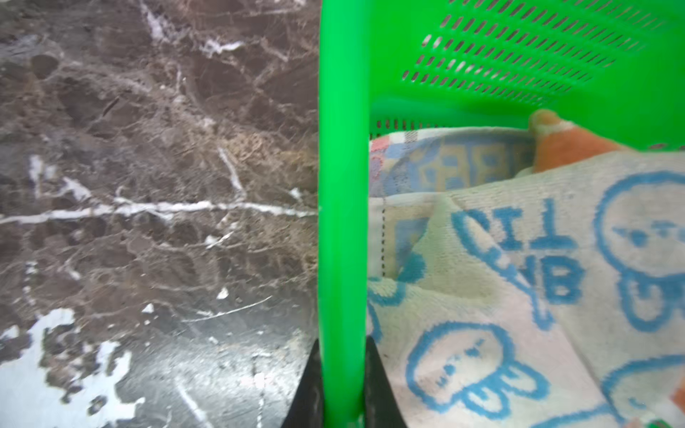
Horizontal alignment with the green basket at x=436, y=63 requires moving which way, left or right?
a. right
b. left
a
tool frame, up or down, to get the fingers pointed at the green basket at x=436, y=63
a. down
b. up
b
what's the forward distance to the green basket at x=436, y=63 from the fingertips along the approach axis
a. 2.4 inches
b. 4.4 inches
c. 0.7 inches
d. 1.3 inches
b
